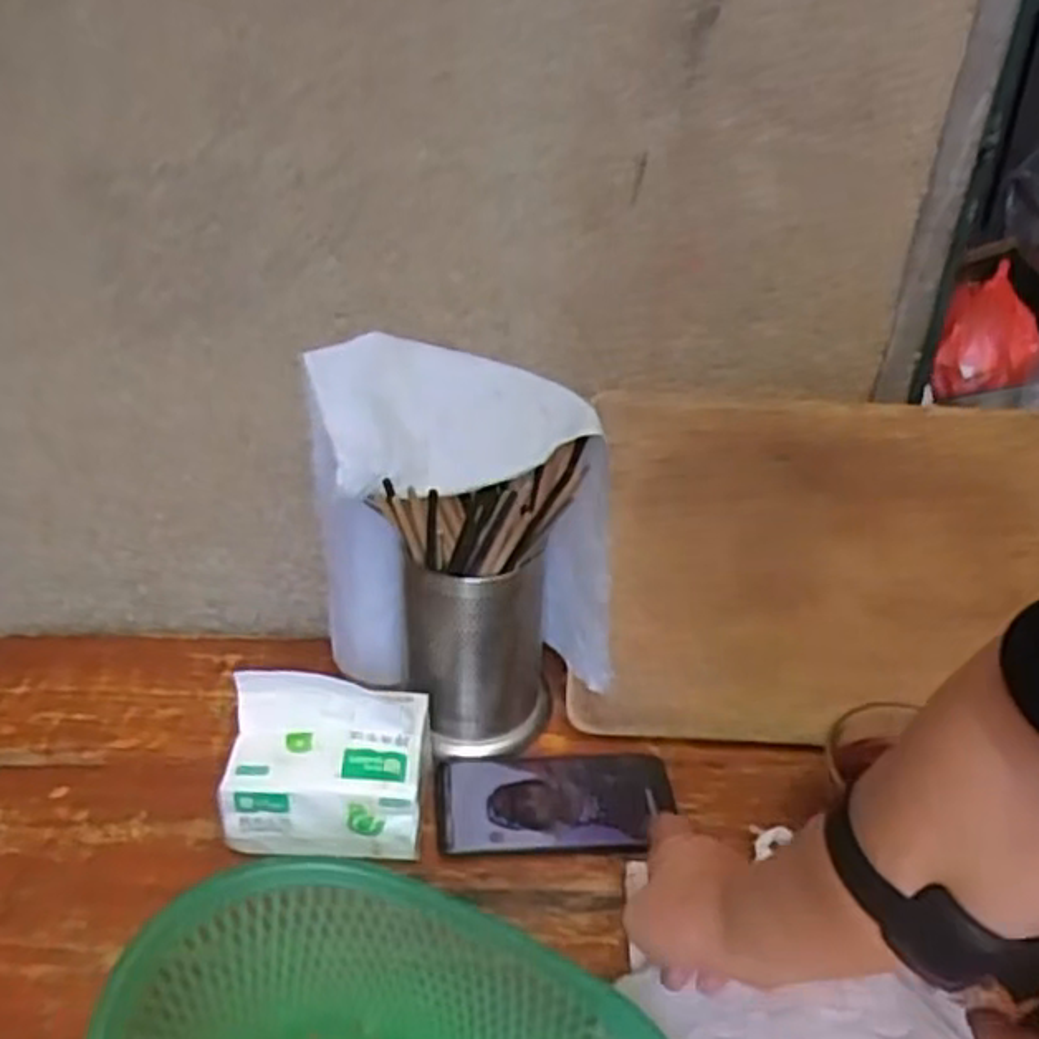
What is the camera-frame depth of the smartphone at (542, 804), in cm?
70.3
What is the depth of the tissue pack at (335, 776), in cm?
66.4
